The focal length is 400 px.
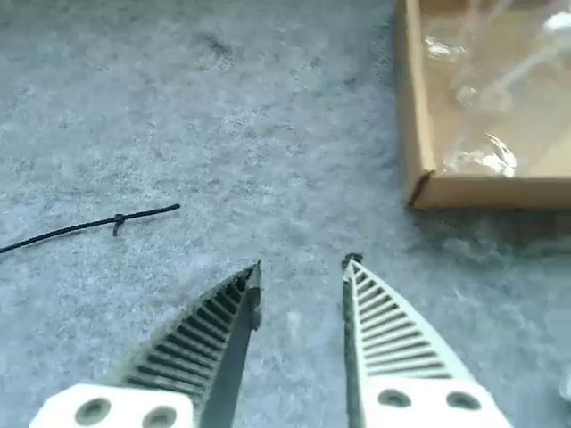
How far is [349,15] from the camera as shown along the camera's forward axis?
0.261 metres

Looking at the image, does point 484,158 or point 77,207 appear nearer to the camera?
point 484,158

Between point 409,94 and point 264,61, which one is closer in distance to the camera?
point 409,94

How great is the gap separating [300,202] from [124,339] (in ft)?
0.382

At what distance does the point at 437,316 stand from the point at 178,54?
22.5 cm

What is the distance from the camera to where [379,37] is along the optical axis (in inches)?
9.87

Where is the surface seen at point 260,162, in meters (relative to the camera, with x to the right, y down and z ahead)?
(-0.015, -0.029, 0.232)

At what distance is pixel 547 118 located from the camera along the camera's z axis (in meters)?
0.213

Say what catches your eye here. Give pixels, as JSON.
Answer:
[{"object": "black cable", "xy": [89, 226]}]

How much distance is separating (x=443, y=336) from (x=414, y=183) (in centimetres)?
7.2

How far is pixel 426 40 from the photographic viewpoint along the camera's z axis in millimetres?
245

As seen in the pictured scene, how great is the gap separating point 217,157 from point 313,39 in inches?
3.91

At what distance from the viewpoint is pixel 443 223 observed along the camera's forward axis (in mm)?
204

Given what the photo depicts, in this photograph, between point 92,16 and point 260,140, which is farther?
point 92,16

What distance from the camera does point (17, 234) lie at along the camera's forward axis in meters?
0.241

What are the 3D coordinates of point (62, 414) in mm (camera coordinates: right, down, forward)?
(-39, 35, 71)

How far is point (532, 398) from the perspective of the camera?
174mm

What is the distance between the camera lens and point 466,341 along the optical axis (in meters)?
0.185
